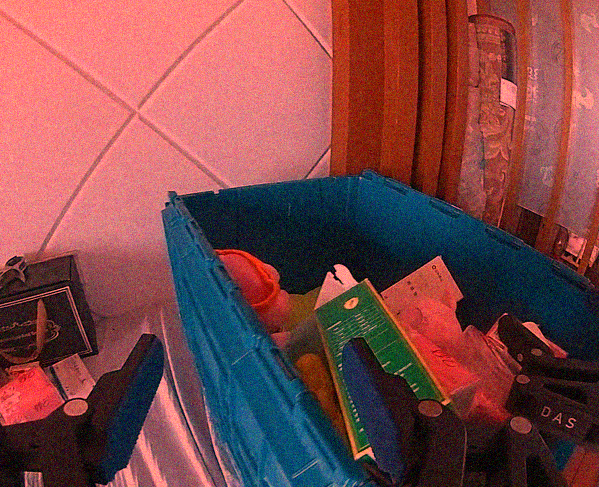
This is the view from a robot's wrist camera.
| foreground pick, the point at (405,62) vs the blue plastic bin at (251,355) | the blue plastic bin at (251,355) |
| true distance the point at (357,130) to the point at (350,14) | 26 cm |
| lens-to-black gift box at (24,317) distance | 42 cm |
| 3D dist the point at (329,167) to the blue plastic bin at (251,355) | 70 cm |
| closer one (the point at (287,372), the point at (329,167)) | the point at (287,372) |
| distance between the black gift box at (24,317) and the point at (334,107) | 75 cm |
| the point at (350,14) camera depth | 59 cm |
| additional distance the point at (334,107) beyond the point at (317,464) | 57 cm |
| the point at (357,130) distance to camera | 72 cm |
